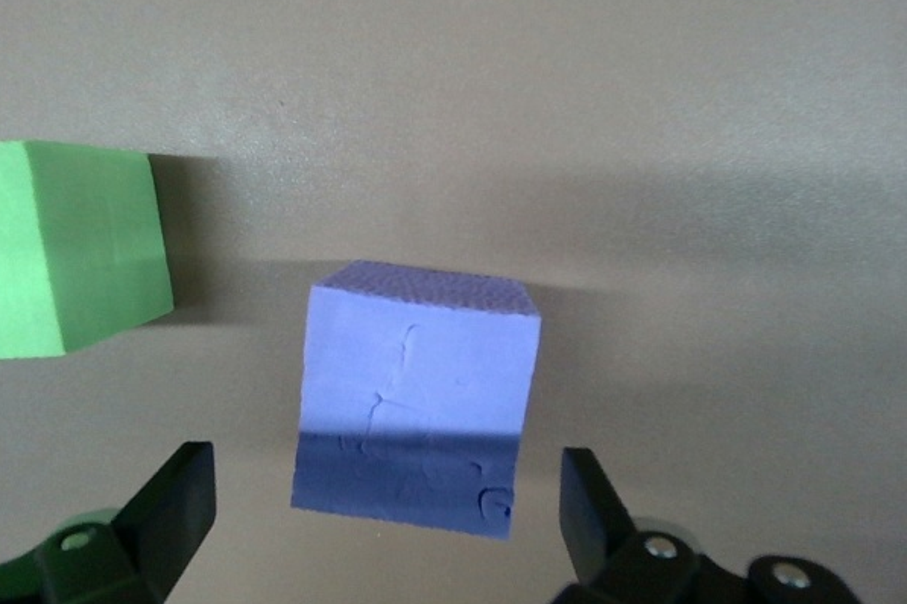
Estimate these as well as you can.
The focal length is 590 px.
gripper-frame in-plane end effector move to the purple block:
0.9 cm right; 3.7 cm up.
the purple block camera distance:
15.1 cm.
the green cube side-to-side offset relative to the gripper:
9.1 cm left.
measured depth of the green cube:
15.7 cm.
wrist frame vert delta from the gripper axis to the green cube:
6.0 cm up.
